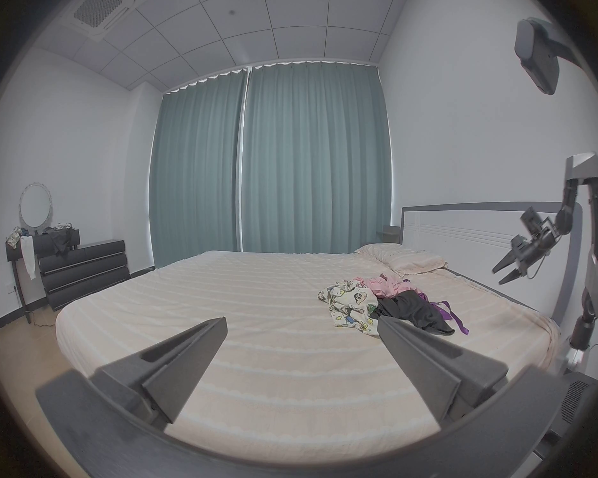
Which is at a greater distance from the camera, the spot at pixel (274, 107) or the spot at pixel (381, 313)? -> The spot at pixel (274, 107)
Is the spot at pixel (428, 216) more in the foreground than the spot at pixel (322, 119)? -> Yes
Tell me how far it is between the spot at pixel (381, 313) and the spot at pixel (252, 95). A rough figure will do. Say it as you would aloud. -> Two hundred fifty-nine centimetres
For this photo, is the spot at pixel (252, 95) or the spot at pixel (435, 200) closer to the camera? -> The spot at pixel (435, 200)
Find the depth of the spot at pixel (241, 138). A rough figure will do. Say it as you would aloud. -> One hundred seventy-seven centimetres
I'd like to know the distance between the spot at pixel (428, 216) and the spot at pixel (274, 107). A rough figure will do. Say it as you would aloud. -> Two hundred six centimetres
